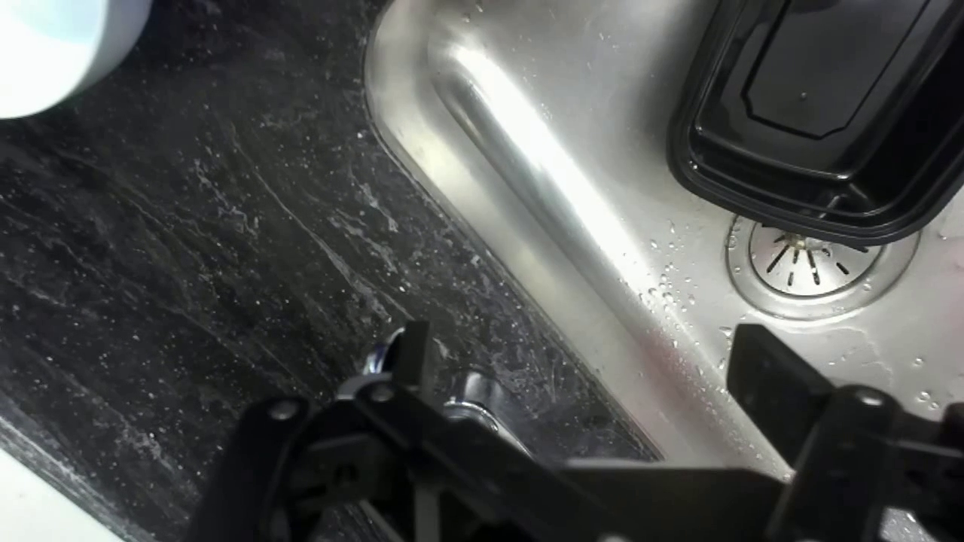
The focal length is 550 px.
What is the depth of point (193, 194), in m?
0.245
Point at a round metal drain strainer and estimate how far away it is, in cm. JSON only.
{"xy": [808, 279], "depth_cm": 37.1}
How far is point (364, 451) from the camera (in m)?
0.112
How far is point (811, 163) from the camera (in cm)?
33.0
